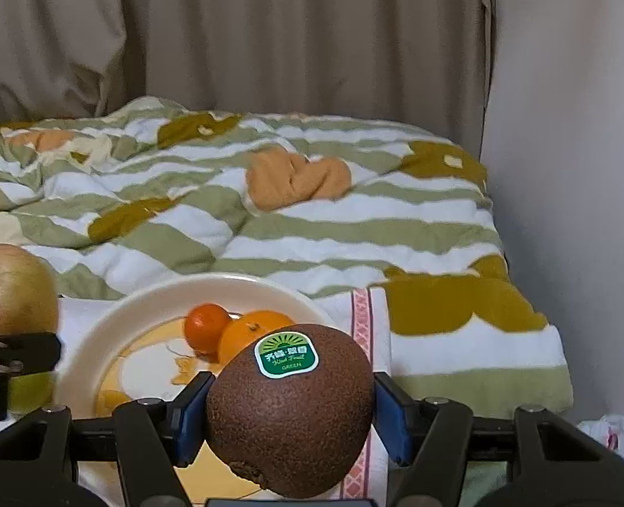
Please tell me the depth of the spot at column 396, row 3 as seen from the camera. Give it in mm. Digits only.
1166
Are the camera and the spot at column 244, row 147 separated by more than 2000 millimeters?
No
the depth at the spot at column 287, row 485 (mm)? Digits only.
105
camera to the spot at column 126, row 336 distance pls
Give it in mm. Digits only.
313
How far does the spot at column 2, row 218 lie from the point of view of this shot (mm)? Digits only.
743
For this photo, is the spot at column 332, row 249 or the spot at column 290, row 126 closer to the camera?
spot at column 332, row 249
